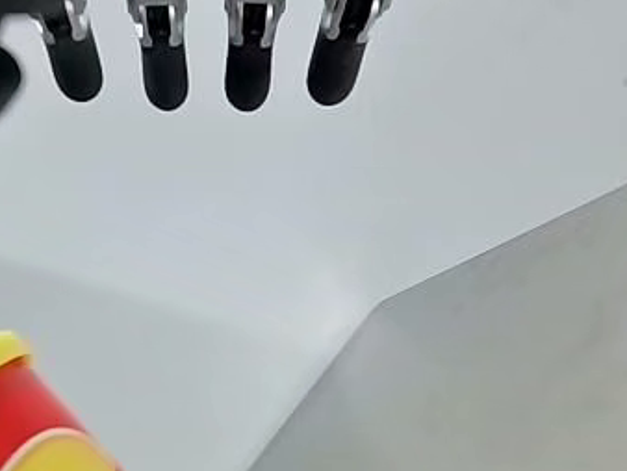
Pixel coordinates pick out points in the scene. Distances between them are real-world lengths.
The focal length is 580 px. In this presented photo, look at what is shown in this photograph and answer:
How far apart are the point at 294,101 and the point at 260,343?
0.961 ft

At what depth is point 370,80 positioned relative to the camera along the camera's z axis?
764mm

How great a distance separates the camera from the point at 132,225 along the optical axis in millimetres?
600

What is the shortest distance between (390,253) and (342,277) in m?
0.072

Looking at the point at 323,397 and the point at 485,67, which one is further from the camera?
the point at 485,67

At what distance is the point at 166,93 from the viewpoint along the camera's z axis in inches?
7.41

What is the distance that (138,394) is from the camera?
1.903 feet

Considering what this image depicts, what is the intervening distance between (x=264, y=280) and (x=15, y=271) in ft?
0.879

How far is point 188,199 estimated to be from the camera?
63.3 cm

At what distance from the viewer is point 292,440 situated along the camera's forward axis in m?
0.634

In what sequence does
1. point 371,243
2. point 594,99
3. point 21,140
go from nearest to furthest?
point 21,140
point 371,243
point 594,99

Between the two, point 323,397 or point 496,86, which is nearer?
point 323,397

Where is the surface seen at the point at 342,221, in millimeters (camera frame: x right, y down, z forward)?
(33, -17, 715)

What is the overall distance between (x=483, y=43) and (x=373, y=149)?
0.838ft

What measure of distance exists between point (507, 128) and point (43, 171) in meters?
0.607

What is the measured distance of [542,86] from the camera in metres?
0.892

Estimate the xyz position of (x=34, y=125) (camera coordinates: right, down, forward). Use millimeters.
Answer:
(-293, -116, 572)

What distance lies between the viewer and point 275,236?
675 mm

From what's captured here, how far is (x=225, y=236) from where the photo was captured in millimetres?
647

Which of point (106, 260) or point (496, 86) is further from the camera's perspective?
point (496, 86)

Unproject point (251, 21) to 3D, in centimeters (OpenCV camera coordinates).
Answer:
(-1.7, -6.1, 16.3)

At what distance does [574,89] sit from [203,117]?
22.17 inches

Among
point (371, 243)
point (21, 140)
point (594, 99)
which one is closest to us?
point (21, 140)
